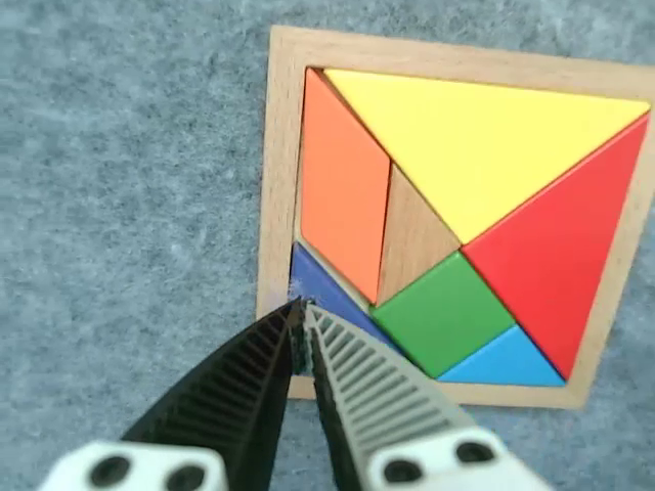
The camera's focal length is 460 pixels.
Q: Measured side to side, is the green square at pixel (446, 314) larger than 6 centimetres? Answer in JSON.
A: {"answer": false}
